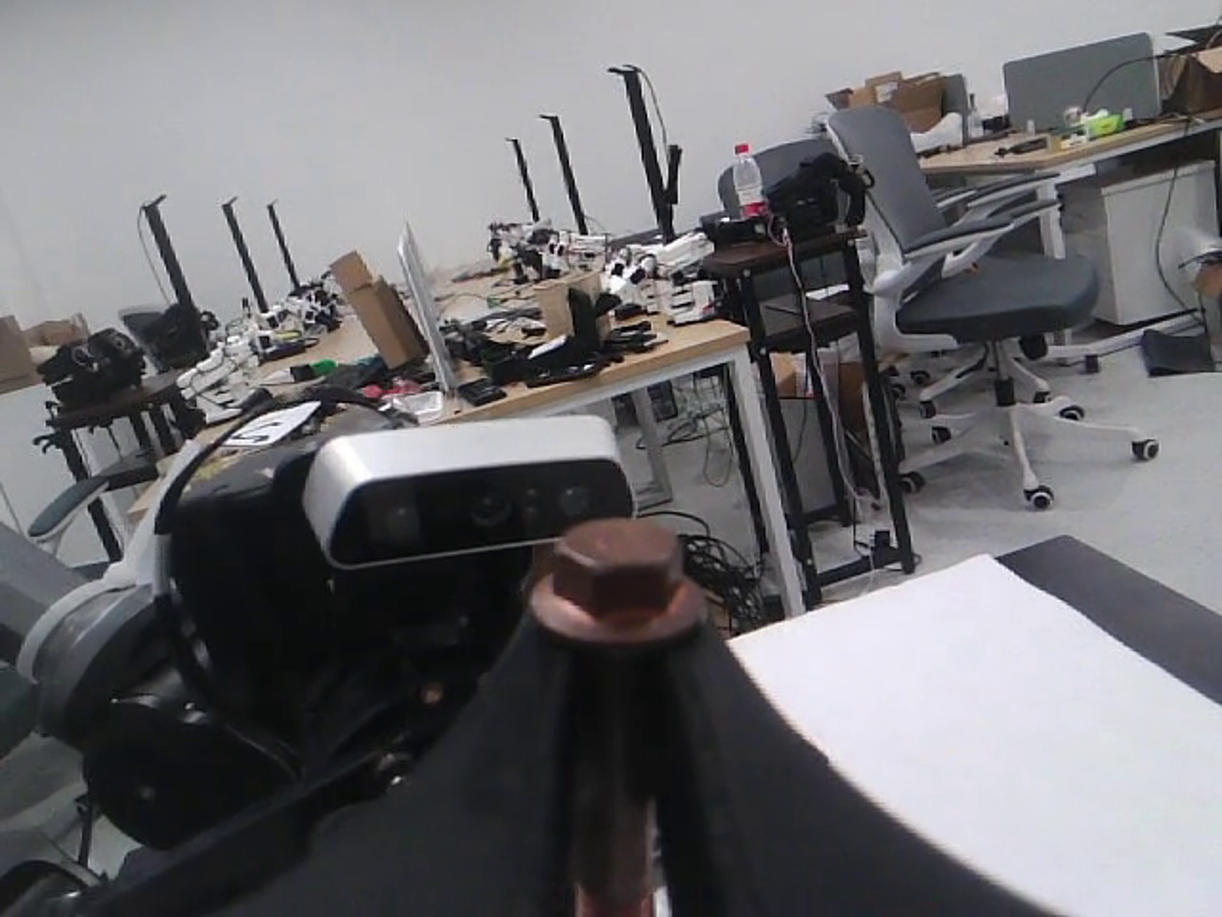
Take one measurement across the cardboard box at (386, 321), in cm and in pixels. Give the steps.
True span ≈ 19.2 cm
Endpoints: (366, 286), (410, 360)
Span in the image = √((410 − 366)² + (360 − 286)²) = 86 px
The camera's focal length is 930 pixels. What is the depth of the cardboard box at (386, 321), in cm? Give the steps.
Distance from the camera = focal length × true span / span in the image = 930 × 19.2 / 86 = 207.6 cm
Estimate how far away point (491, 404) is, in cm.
179.7
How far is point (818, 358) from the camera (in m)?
2.419
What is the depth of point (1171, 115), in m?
3.249
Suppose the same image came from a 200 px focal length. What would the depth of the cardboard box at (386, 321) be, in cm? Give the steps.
Distance from the camera = focal length × true span / span in the image = 200 × 19.2 / 86 = 44.7 cm
